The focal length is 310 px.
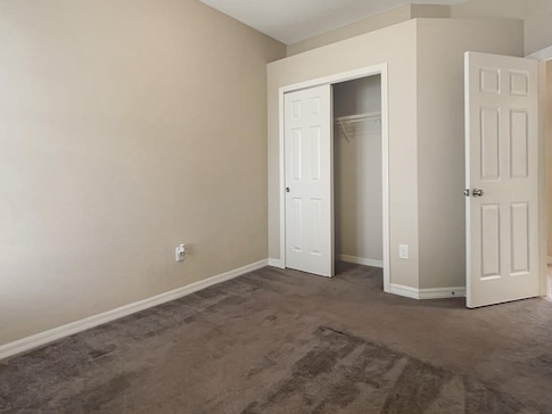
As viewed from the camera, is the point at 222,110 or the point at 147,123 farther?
the point at 222,110

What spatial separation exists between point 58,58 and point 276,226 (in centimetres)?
268

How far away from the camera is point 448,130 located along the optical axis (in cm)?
286

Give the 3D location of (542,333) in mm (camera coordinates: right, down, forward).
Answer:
(1830, 871, 2205)

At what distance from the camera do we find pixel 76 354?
2.03 meters

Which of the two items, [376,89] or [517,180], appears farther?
[376,89]

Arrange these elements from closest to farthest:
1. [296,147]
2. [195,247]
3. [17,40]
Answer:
[17,40]
[195,247]
[296,147]

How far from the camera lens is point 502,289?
273 cm

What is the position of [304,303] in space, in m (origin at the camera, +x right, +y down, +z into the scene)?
(0.25, 0.86, 2.83)

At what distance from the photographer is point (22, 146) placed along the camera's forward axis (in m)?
2.02

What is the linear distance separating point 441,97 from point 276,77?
1.88m

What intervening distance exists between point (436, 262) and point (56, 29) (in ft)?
11.7

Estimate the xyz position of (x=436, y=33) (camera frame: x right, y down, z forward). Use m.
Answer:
(1.43, -1.55, 2.81)

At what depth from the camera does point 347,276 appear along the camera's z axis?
3561mm

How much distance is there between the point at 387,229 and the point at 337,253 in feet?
4.32

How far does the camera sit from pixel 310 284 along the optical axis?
10.9 ft

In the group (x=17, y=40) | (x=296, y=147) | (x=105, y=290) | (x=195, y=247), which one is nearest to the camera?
(x=17, y=40)

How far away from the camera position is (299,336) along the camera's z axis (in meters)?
2.23

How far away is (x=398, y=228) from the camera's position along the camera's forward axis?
120 inches

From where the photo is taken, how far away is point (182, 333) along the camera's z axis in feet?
7.50

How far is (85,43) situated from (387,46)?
8.44ft

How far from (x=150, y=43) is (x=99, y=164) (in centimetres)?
116

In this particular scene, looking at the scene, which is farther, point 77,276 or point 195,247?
point 195,247
